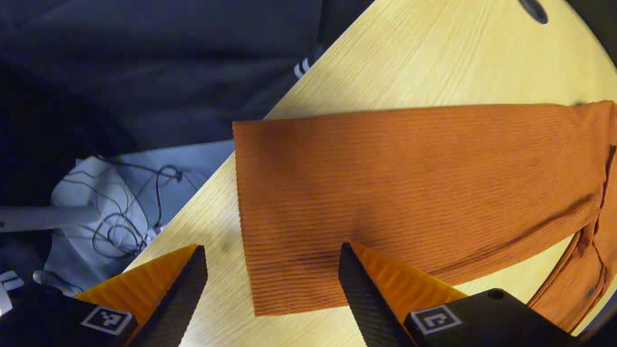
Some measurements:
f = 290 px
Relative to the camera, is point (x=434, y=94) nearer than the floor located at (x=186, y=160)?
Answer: Yes
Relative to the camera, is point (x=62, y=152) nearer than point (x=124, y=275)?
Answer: No
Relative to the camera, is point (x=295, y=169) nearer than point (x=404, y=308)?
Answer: No
